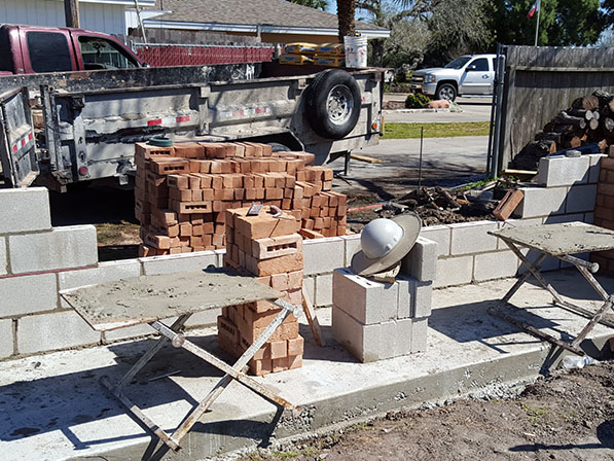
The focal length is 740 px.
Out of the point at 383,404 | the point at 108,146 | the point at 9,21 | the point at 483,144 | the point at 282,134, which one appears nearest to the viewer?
the point at 383,404

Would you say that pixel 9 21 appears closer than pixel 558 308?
No

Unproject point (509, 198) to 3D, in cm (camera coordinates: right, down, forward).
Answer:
(187, -30, 672)

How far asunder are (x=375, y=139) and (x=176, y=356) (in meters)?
6.25

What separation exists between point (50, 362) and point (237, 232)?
1427 millimetres

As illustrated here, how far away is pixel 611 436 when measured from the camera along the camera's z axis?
14.0 feet

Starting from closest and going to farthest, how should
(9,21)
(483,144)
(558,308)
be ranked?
1. (558,308)
2. (483,144)
3. (9,21)

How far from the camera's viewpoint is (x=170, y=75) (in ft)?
35.9

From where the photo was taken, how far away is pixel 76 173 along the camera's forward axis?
7.64 meters

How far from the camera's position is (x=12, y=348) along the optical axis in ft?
16.2

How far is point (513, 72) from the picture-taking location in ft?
38.3

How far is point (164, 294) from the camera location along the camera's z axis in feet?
13.7

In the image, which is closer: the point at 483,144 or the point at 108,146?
the point at 108,146

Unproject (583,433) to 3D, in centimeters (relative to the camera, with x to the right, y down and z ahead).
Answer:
(164, 121, 429)

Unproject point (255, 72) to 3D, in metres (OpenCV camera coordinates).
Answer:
(-0.84, -2.62, 12.39)

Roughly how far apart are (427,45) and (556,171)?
34.7 meters

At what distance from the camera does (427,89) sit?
85.7 feet

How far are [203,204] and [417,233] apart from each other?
6.50ft

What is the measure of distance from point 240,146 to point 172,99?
59.5 inches

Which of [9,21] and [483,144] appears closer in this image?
[483,144]

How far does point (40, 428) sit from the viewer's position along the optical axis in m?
4.02

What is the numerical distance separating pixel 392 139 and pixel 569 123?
536 cm

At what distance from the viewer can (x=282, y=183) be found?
6.33 meters
